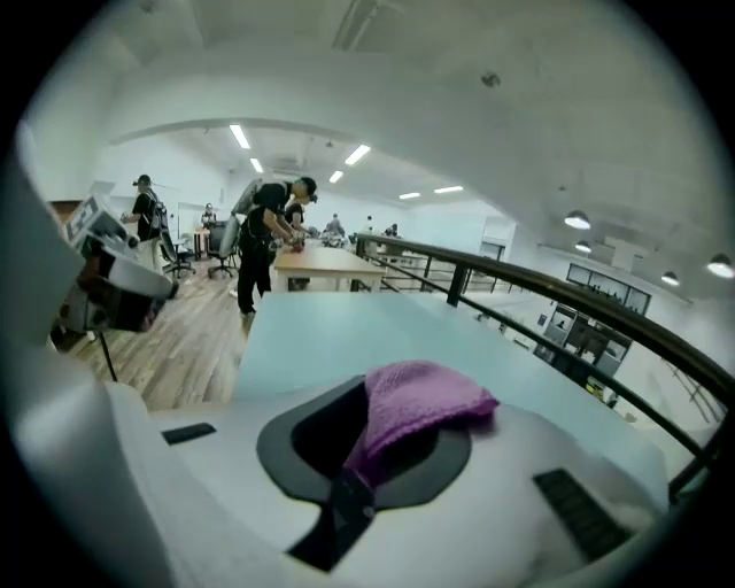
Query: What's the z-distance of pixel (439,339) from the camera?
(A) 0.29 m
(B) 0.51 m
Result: (B)
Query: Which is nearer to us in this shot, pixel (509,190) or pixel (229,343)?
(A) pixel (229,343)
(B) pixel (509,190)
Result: (A)
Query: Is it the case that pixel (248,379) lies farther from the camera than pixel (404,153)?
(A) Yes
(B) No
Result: (B)
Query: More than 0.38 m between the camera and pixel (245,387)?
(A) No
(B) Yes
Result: (A)
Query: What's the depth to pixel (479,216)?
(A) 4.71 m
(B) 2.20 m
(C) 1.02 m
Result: (A)
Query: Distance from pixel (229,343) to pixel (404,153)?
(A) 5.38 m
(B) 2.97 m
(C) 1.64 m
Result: (B)
